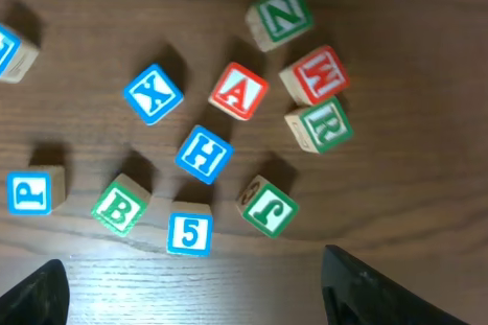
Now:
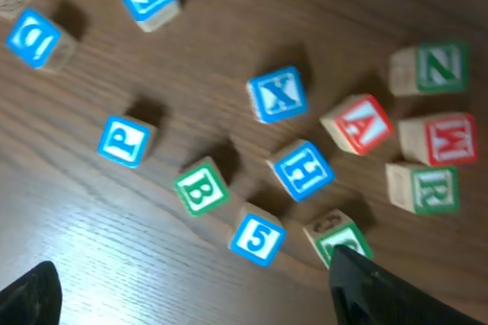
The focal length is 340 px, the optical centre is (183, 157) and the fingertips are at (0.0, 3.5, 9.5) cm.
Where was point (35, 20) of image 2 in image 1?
out of view
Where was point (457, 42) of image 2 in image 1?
out of view
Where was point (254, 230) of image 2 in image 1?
[183, 226]
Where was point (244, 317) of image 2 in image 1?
[220, 307]
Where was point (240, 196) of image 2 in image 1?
[167, 198]
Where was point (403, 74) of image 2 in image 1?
[259, 31]
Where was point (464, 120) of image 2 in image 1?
[325, 53]
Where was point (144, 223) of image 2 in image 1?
[90, 258]
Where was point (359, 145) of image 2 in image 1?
[243, 111]
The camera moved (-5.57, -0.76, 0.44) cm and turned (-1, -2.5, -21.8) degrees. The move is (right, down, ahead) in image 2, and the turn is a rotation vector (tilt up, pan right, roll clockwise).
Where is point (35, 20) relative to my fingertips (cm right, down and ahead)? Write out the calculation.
Same point in image 1: out of view, so can't triangulate
Estimated depth ≈ 22.7 cm
Right of the camera = (x - centre x) × depth / focal length = (35 - 183) × 22.7 / 340 = -9.9 cm
Down from the camera = (y - centre y) × depth / focal length = (20 - 157) × 22.7 / 340 = -9.1 cm
From the fingertips = (right, down, depth) - fingertips = (-9.9, -9.1, 22.7) - (0.0, 3.5, 9.5) = (-9.9, -12.6, 13.2) cm
Between the fingers? no
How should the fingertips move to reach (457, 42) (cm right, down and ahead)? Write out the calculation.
Same point in image 1: out of view, so can't triangulate
Estimated depth ≈ 20.7 cm
Right of the camera ≈ 16.9 cm
Down from the camera ≈ -7.1 cm
From the fingertips = (right, down, depth) - fingertips = (16.9, -7.1, 20.7) - (0.0, 3.5, 9.5) = (16.9, -10.6, 11.2) cm
Between the fingers? no
